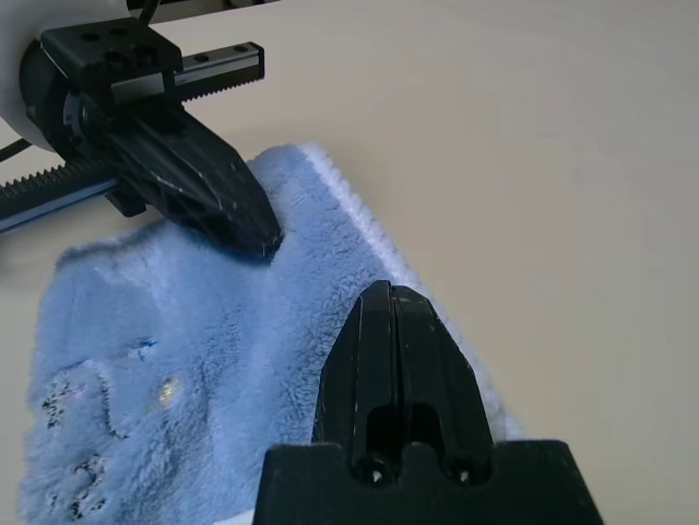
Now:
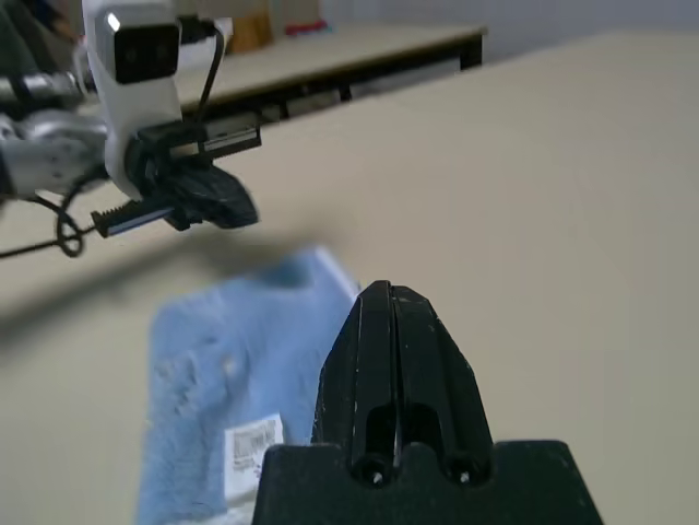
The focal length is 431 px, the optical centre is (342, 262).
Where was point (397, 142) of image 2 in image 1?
[412, 57]
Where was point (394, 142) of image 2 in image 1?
[409, 57]
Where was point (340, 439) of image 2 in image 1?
on the gripper
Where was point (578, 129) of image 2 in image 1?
[638, 59]
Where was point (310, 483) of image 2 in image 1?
on the gripper
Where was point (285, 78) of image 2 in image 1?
out of view
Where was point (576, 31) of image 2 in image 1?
out of view
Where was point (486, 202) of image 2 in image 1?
[541, 148]
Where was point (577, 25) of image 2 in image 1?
out of view
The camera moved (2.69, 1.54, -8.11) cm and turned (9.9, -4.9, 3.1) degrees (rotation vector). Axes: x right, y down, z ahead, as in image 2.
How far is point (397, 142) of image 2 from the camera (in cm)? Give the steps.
Same point in image 1: (412, 57)
Lens distortion: small
Corrected for the turn = (412, 57) rotated by (-9.9, 4.9, -3.1) degrees = (436, 136)
Shift in x = 436 - 397 = 39 px
Pixels from centre = 436 - 342 = 94 px
Depth = (focal length × move right - pixels from centre × move ahead) / shift = (431 × 2.69 - 94 × (-8.11)) / 39 = (1159.39 - (-762.34)) / 39 = 1921.73 / 39 = 49.3 cm
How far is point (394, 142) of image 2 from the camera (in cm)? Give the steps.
Same point in image 1: (409, 57)
Lens distortion: small
Corrected for the turn = (409, 57) rotated by (-9.9, 4.9, -3.1) degrees = (433, 136)
Shift in x = 433 - 394 = 39 px
Pixels from centre = 433 - 342 = 91 px
Depth = (focal length × move right - pixels from centre × move ahead) / shift = (431 × 2.69 - 91 × (-8.11)) / 39 = (1159.39 - (-738.01)) / 39 = 1897.4 / 39 = 48.7 cm
